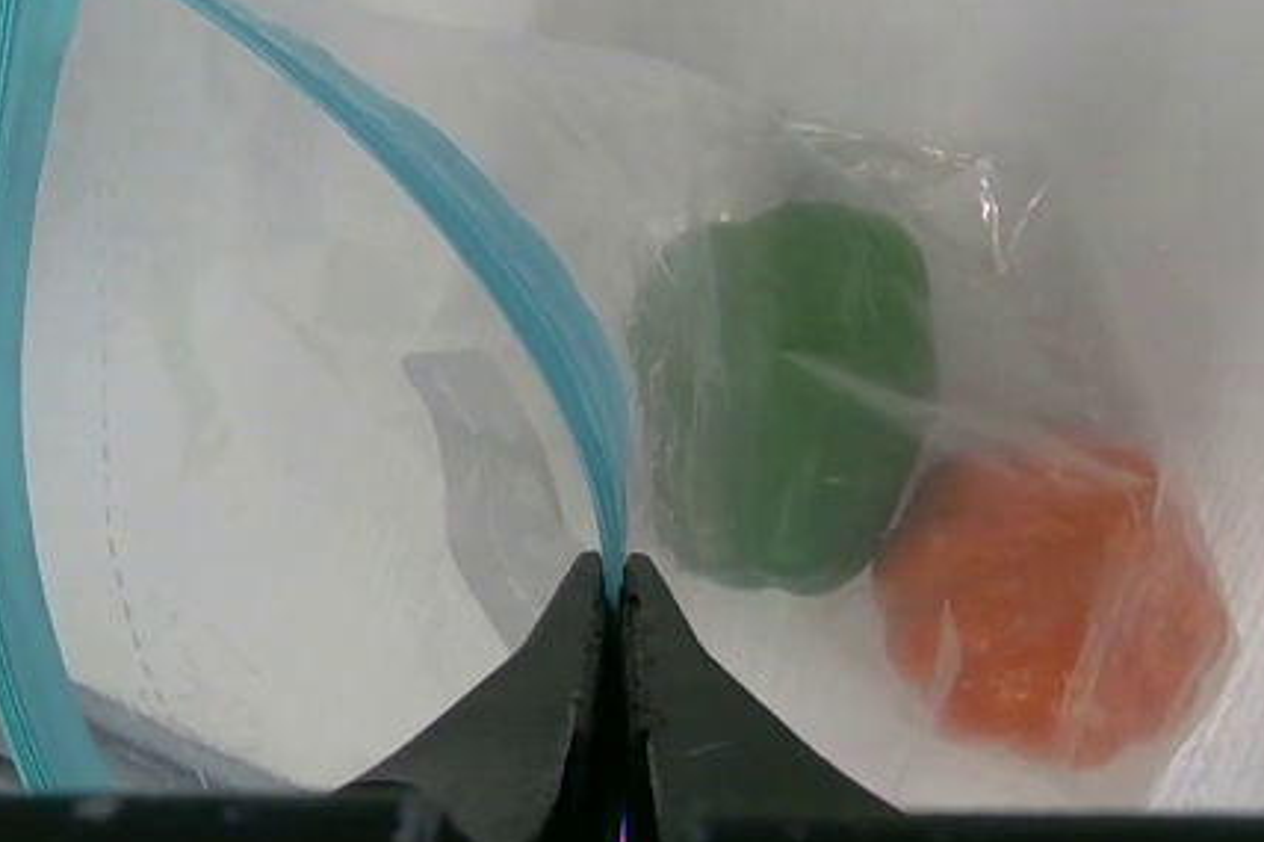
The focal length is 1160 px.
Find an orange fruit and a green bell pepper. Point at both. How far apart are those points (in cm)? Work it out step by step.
Orange fruit: at (1049, 598), depth ≈ 29.9 cm
Green bell pepper: at (790, 400), depth ≈ 32.0 cm
Difference in the image plane ≈ 8.4 cm
Depth difference = 32.0 − 29.9 = 2.1 cm
Straight-line distance = √(difference in the image plane² + depth difference²) = √(8.4² + 2.1²) = 8.7 cm
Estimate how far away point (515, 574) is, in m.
0.362
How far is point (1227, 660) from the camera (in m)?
0.309
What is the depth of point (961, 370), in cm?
31.8
